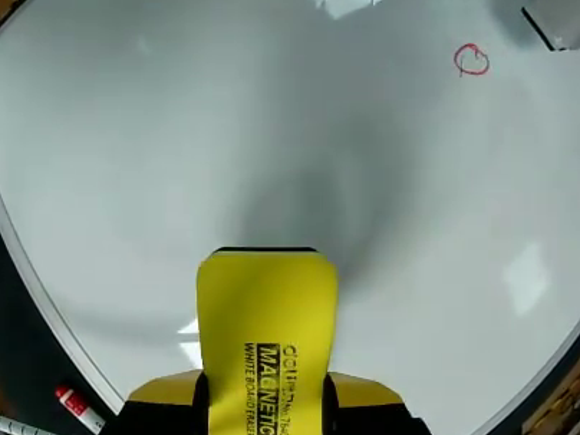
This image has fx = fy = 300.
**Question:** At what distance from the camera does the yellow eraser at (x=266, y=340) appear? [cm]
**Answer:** 8.9 cm.

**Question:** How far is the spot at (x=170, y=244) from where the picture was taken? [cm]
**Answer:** 16.3 cm.

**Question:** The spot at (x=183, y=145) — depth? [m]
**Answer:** 0.164 m.

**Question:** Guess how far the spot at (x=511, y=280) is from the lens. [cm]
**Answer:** 17.4 cm.

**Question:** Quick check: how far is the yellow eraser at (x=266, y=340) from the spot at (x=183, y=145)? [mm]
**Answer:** 122 mm.

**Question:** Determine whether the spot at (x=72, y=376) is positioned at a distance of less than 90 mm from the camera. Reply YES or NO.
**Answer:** NO.

